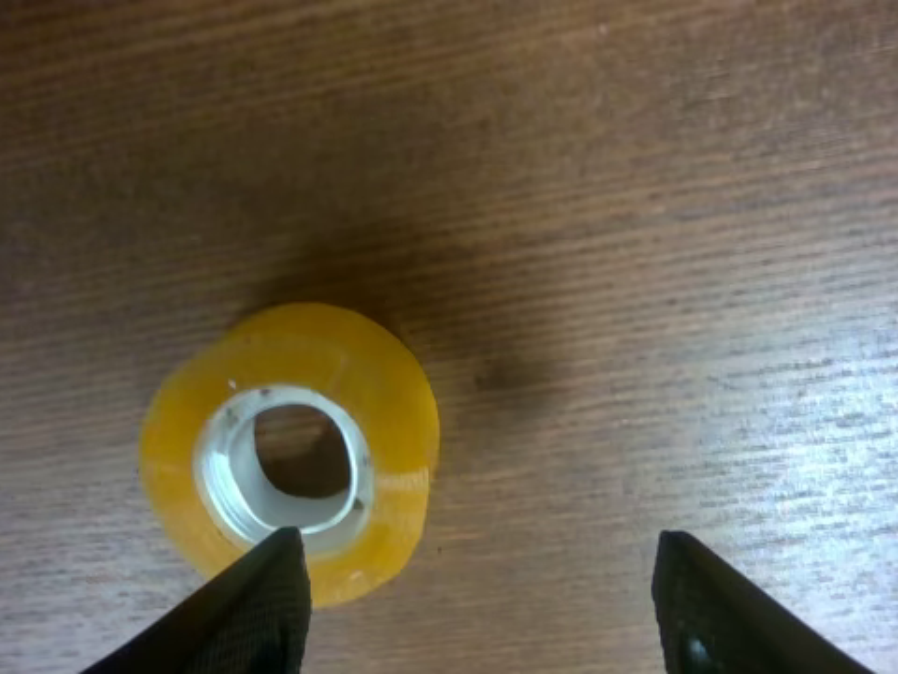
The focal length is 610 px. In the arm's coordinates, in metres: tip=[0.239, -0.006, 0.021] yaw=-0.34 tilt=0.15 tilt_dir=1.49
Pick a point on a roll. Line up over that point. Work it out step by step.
Roll: pixel (309, 354)
Where the gripper would land: (490, 458)
Gap right in the picture: about -0.031 m
Gap up in the picture: about 0.027 m
Picture right, in the arm's axes = (cos(yaw), sin(yaw)) = (cos(-0.34), sin(-0.34)) = (0.943, -0.333)
Picture up, in the arm's axes = (-sin(yaw), cos(yaw)) = (0.333, 0.943)
Move = gap right * picture right + gap up * picture up = -0.031 * (0.943, -0.333) + 0.027 * (0.333, 0.943) = (-0.020, 0.036) m
Target = tip + move = (0.239, -0.006) + (-0.020, 0.036) = (0.219, 0.030) m
Distance to move = sqrt((-0.020)^2 + 0.036^2) = 0.041 m
Already lined up (within 0.02 m)? 0.041 >= 0.02, so no
